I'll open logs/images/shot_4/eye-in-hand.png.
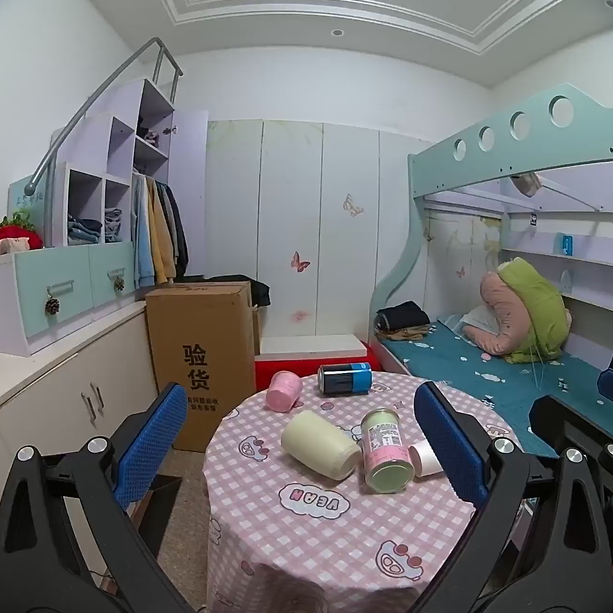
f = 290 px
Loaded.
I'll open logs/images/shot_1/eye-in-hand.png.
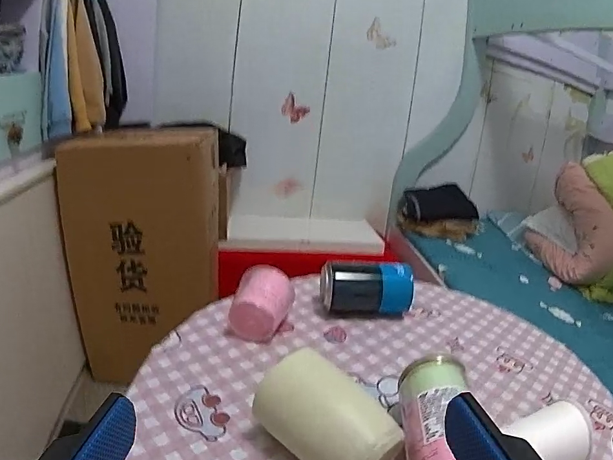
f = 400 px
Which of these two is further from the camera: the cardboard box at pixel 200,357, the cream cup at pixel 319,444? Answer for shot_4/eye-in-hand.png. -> the cardboard box
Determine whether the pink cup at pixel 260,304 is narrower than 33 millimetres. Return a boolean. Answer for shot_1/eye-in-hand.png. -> false
